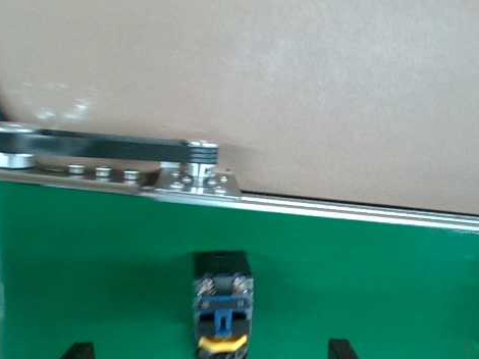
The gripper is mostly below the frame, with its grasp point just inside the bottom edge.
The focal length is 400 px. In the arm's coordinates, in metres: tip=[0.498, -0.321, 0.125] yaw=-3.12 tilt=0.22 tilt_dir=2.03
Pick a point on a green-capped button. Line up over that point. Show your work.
Green-capped button: at (223, 344)
Going straight down, the gripper lands at: (211, 300)
Error right in the picture: about 0.005 m
Error up in the picture: about -0.025 m
Picture right, in the arm's axes = (cos(yaw), sin(yaw)) = (cos(-3.12), sin(-3.12)) = (-1.000, -0.022)
Picture up, in the arm's axes = (-sin(yaw), cos(yaw)) = (0.022, -1.000)
Move = error right * picture right + error up * picture up = 0.005 * (-1.000, -0.022) + (-0.025) * (0.022, -1.000) = (-0.006, 0.025) m
Target = tip + move = (0.498, -0.321) + (-0.006, 0.025) = (0.492, -0.296) m
Distance to move = sqrt((-0.006)^2 + 0.025^2) = 0.026 m
Lined up before the move (within 0.02 m)? 0.026 >= 0.02, so no
